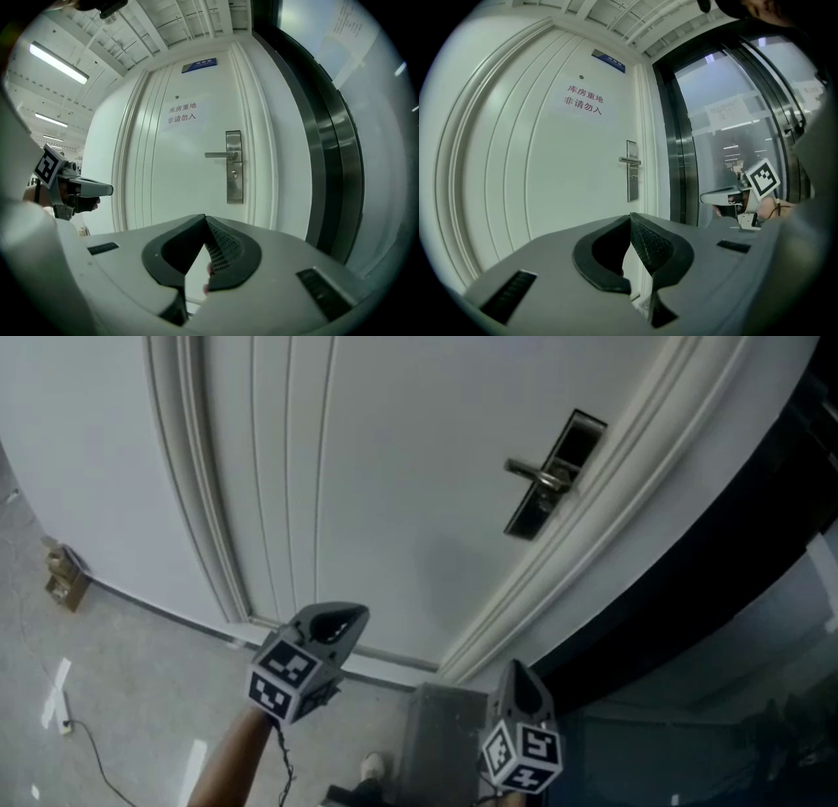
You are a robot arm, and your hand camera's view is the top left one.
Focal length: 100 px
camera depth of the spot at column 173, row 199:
47.9 cm
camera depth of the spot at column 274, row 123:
38.7 cm
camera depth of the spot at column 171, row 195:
48.4 cm
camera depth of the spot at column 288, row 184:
34.6 cm
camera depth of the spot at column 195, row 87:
56.8 cm
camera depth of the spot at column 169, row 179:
50.0 cm
